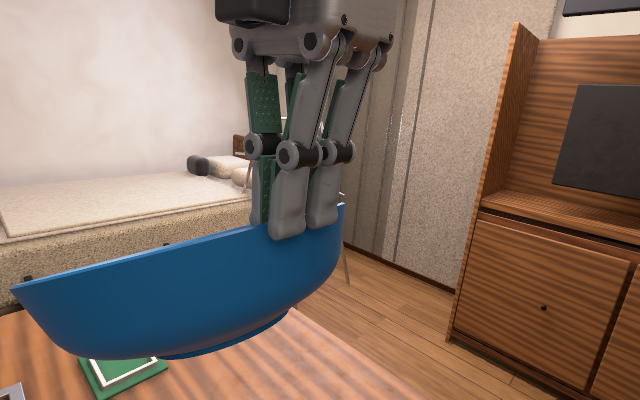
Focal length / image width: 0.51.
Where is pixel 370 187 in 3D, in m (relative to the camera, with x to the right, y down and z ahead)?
(0.439, -0.109, 2.920)

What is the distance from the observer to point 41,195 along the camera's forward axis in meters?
2.03

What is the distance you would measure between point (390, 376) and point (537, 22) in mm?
2150

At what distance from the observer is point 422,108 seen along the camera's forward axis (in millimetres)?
2483

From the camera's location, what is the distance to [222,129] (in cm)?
335.2

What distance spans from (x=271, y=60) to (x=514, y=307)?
6.492 feet

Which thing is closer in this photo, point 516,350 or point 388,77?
point 516,350

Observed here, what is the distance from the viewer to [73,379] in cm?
66.7

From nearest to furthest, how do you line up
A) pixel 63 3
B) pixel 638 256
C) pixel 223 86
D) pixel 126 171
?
pixel 638 256 → pixel 63 3 → pixel 126 171 → pixel 223 86

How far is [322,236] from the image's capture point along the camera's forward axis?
235 millimetres

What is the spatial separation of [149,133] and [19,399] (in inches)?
102.49

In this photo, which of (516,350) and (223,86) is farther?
(223,86)

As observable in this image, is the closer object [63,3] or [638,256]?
[638,256]

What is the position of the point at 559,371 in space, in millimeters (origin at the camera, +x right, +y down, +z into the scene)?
(1178, 844, 1654)

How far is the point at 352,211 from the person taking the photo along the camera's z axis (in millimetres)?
3097

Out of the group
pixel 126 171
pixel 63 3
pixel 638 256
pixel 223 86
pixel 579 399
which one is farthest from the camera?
pixel 223 86

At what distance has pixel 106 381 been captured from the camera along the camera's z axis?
65.9 centimetres

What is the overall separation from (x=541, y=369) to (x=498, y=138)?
1200 mm

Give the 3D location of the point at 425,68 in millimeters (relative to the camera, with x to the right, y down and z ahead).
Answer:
(760, -948, 2423)

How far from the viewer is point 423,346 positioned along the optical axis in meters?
2.01

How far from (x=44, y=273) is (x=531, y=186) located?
261.9 centimetres

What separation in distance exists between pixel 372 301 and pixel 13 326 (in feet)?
6.63

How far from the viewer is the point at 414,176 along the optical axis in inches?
102.68
